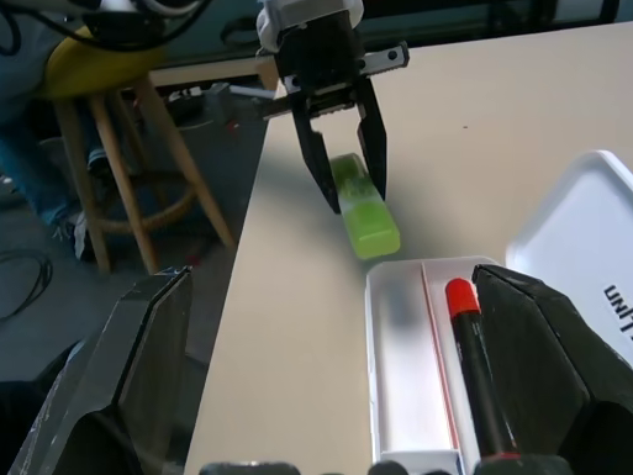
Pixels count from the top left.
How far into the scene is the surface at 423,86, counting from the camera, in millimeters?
597 millimeters.
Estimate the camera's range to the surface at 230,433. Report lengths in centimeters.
25.2 centimeters.
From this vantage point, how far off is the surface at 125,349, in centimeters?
8.6 centimeters.
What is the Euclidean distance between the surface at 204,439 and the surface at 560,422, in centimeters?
20.9 centimeters.
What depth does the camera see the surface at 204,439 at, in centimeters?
25.1 centimeters.
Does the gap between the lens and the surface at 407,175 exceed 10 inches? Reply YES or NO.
YES.
